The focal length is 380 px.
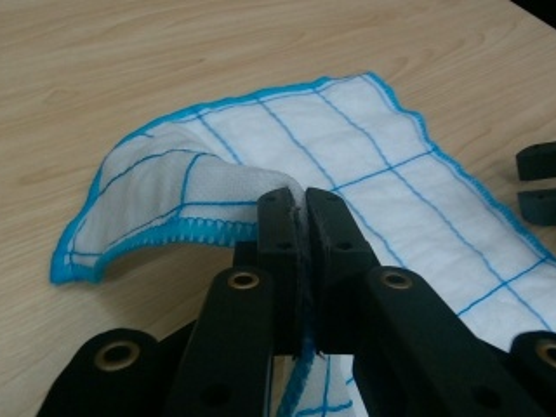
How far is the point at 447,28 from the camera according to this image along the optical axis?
1.239ft

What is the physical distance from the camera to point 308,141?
247 millimetres

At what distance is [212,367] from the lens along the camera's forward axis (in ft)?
0.171

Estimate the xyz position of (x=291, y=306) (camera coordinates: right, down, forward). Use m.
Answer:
(0.003, 0.021, 0.081)

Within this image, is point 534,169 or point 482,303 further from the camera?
point 534,169

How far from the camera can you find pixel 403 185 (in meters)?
0.240

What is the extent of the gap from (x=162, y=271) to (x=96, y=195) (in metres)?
0.050

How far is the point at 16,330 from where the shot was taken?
0.499 feet

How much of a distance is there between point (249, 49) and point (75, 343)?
239 mm

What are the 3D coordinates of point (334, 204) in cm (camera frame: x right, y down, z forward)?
(1.5, -0.1, 10.3)

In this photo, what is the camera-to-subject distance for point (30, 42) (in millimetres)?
254

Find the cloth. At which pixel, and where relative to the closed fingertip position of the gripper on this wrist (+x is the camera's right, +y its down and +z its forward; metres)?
(379, 174), offset (0.059, -0.029, 0.126)

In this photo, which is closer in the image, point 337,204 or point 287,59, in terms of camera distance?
point 337,204

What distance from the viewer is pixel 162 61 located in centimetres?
26.8

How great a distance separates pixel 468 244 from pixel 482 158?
8.4cm

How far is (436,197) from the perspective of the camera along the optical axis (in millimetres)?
239

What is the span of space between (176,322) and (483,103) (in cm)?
29.4

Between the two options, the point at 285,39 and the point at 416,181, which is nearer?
the point at 416,181
